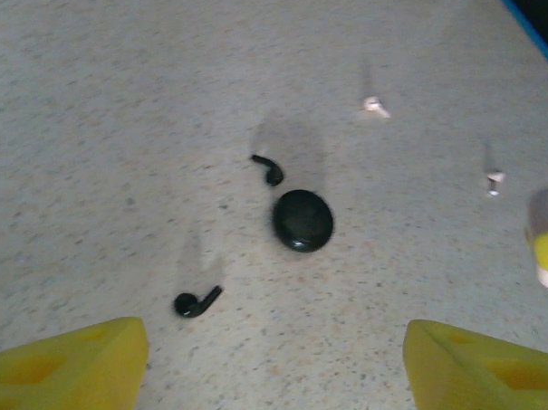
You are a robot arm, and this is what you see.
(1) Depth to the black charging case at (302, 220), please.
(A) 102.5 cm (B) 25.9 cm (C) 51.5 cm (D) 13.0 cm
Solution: B
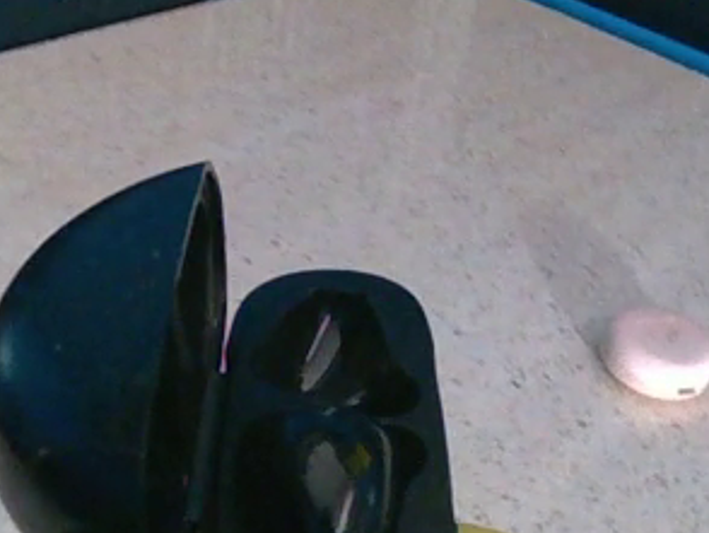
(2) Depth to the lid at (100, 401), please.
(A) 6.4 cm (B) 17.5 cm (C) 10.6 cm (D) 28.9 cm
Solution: A
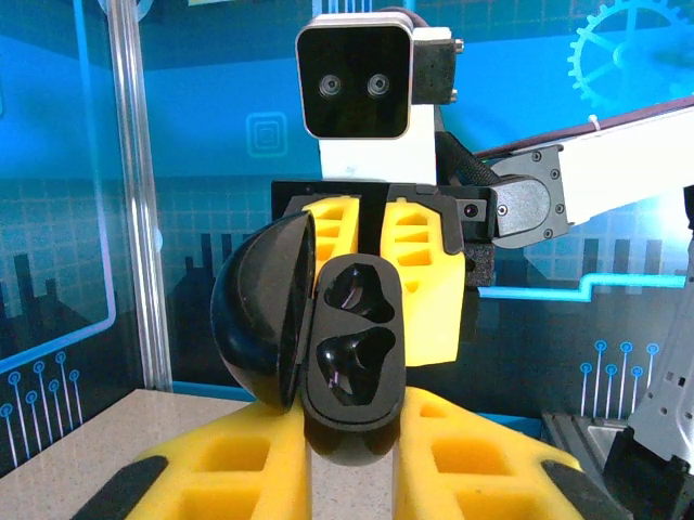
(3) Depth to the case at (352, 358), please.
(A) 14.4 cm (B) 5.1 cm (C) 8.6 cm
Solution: C
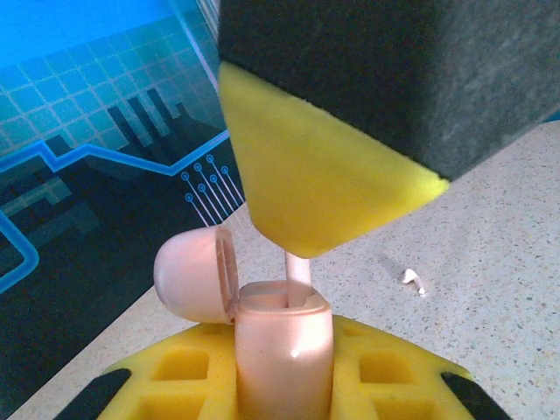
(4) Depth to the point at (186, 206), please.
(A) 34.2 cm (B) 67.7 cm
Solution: B
